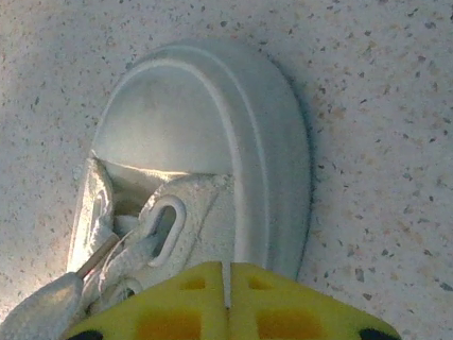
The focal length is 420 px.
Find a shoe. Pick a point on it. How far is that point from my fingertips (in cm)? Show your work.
Where the fingertips would meet: at (229, 285), depth ≈ 9.3 cm
Shoe: at (196, 166), depth ≈ 13.5 cm
Ahead = object depth - fingertip depth = 13.5 - 9.3 = 4.2 cm
Right of the fingertips ≈ -1.0 cm
Down from the fingertips ≈ -2.3 cm
Total distance = sqrt(ahead^2 + right^2 + down^2) = sqrt(4.2^2 + (-1.0)^2 + (-2.3)^2) = 4.9 cm
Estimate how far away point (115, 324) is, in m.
0.065
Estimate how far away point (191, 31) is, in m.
0.205
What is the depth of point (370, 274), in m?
0.149
